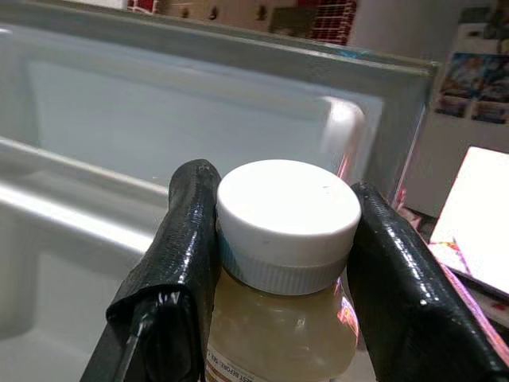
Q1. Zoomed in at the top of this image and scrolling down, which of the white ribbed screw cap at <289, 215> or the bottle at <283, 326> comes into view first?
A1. the white ribbed screw cap

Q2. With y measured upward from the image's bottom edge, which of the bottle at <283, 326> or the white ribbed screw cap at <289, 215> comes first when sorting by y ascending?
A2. the bottle

